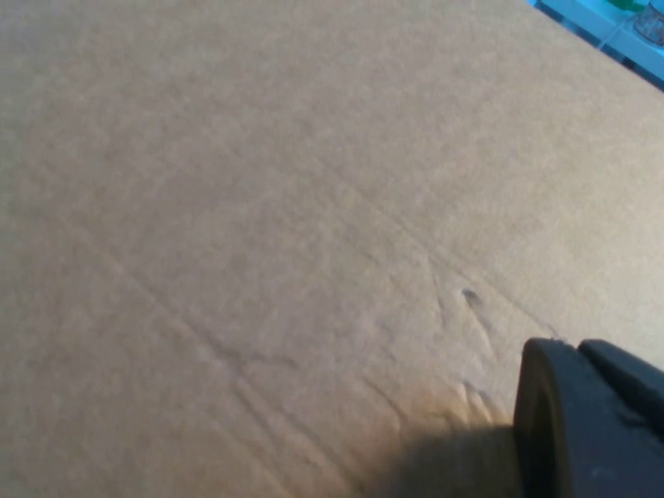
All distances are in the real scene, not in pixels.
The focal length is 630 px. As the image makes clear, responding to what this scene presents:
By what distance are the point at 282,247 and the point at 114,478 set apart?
68 millimetres

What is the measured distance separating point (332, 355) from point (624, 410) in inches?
2.72

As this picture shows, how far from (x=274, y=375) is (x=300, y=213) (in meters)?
0.05

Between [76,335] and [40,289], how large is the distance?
0.046 ft

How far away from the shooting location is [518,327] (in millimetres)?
168

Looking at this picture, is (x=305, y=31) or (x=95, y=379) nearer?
(x=95, y=379)

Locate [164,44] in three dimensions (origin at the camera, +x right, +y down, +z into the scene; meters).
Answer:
(-0.054, -0.068, 0.204)

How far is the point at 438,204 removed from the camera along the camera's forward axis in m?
0.19

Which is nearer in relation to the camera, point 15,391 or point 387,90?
point 15,391

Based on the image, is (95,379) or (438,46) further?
(438,46)

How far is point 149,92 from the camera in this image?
0.614 feet

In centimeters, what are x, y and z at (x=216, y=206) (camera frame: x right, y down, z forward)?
(-3.1, -1.3, 16.5)

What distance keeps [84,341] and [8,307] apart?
0.02 metres

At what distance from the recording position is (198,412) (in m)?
0.13

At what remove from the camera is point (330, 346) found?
0.15 m

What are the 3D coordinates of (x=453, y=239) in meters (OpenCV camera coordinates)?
(0.034, -0.005, 0.181)

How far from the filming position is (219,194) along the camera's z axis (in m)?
0.17

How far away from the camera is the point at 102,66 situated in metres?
0.19

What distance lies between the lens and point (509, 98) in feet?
0.77

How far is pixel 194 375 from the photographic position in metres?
0.14

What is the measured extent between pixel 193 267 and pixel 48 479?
56mm
